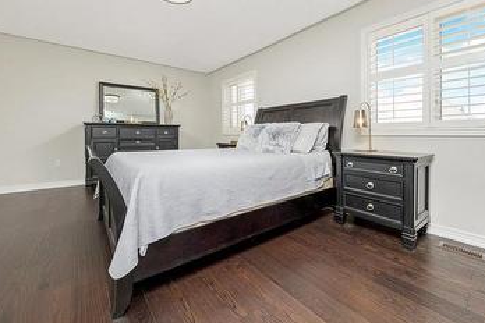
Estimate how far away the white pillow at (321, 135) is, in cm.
286.3
